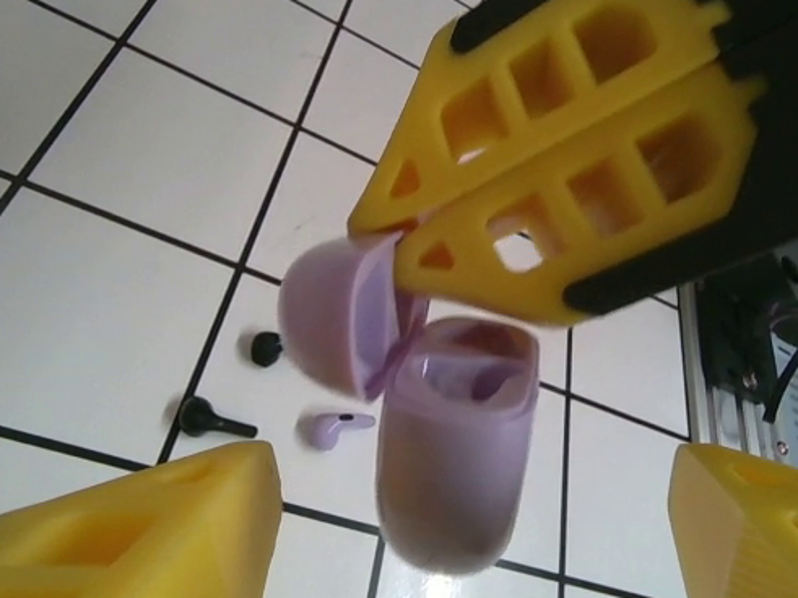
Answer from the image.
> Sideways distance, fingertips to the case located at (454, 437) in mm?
Estimate: 3 millimeters to the left.
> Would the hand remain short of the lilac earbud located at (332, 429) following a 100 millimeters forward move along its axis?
Yes
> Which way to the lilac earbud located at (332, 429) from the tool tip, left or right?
Should be left.
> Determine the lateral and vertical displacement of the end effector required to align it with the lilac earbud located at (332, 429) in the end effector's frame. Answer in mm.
Move 64 millimeters to the left and 137 millimeters down.
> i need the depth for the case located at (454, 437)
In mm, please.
That's 79 millimeters.
